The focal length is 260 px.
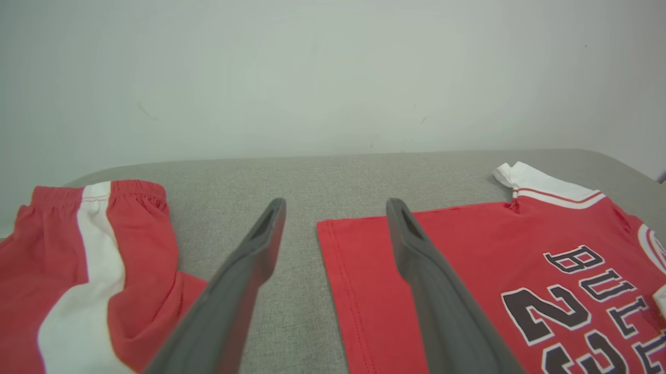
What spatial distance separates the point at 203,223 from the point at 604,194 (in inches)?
22.28

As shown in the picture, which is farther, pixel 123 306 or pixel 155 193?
pixel 155 193

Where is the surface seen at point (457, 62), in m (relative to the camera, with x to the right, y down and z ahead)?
(0.258, -0.244, 0.515)

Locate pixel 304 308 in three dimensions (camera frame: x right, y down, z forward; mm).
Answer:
(-22, 100, 197)

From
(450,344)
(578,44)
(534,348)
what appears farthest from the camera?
(578,44)

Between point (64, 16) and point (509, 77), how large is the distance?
829 millimetres

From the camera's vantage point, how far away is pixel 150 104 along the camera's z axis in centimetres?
45.0

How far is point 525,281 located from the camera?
227 mm

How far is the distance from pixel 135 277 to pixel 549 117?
89.9 cm

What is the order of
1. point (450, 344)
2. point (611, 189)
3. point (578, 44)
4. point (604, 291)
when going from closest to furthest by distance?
1. point (450, 344)
2. point (604, 291)
3. point (611, 189)
4. point (578, 44)

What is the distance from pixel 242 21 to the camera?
403 millimetres

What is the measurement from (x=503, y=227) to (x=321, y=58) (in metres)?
0.392

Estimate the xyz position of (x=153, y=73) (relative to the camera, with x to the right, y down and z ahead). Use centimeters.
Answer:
(-30.4, -18.2, 42.2)

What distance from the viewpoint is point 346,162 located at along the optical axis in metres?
0.384

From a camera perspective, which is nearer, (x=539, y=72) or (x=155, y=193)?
(x=155, y=193)

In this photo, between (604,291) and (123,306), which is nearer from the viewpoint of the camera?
(123,306)

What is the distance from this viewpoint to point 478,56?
1.702 ft

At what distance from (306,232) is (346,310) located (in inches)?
3.37

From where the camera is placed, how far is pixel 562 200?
1.049 feet

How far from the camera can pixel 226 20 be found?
0.398 meters

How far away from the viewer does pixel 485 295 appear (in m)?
0.213

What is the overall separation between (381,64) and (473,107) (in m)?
0.262

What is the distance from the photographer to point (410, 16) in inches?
17.62
